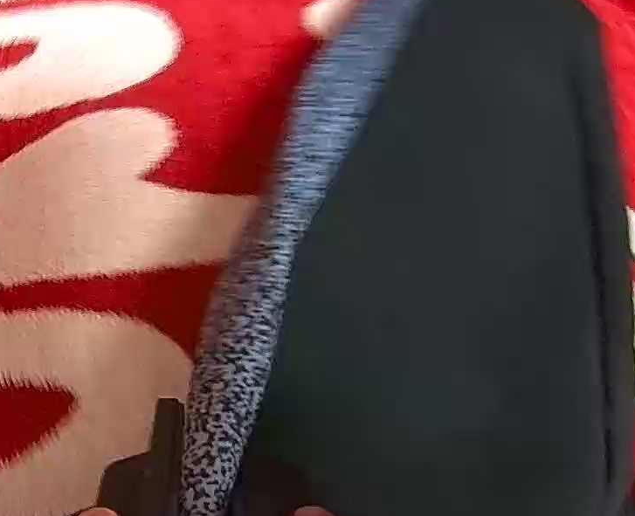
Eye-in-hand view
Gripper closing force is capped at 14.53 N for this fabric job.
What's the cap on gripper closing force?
14.53 N
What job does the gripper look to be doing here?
It seems to be handling or folding a piece of fabric, likely a garment.
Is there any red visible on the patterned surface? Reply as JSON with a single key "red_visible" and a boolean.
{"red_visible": true}
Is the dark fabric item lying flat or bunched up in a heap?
It is lying mostly flat.
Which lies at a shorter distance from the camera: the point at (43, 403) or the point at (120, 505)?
The point at (120, 505)
